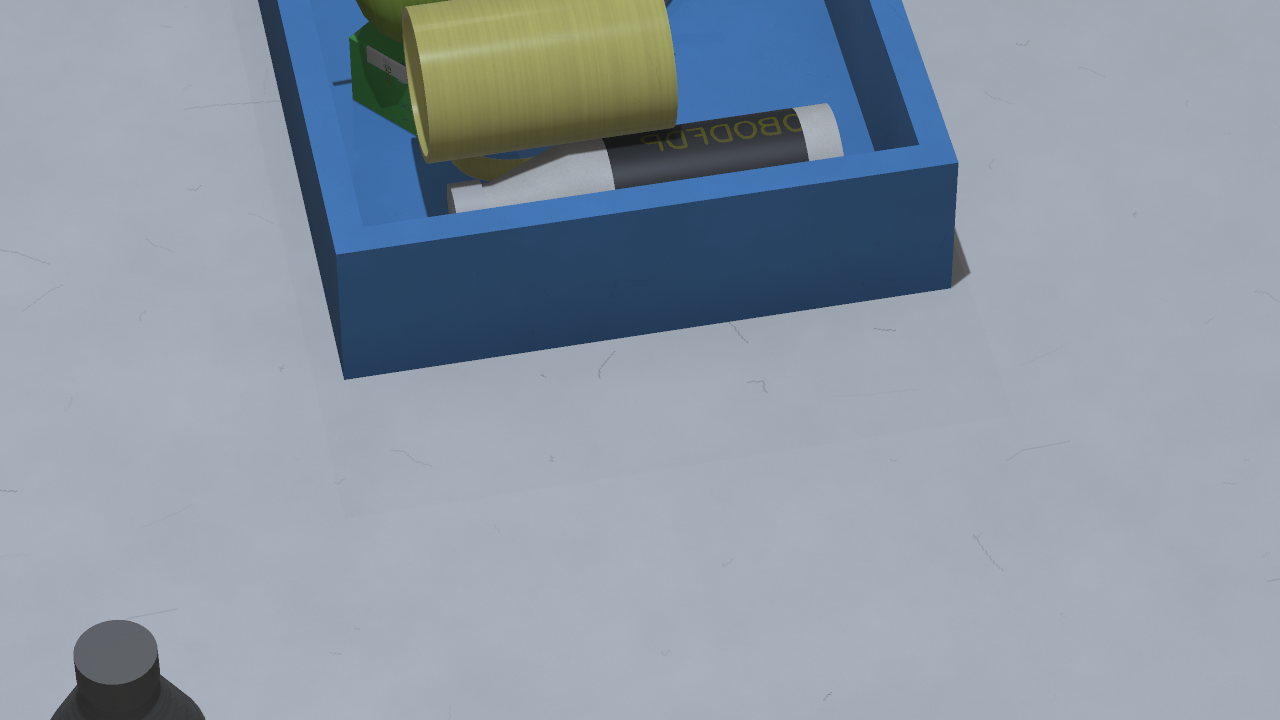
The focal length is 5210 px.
### How much distance lies between the mug @ column 534, row 76 and the surface at column 487, row 200, point to point (cm)?
6

### Camera distance of the mug @ column 534, row 76 (cm)?
215

### what is distance of the surface at column 732, row 158 to the camera
[cm]
218

### Not the pixel distance, the real one: how far is the surface at column 822, row 566 from the surface at column 732, row 158 (cm)?
19

### Give me the range from the camera to the surface at column 517, row 111. [cm]
216

### how far between the surface at column 827, row 447 and the surface at column 365, row 93
[cm]
28

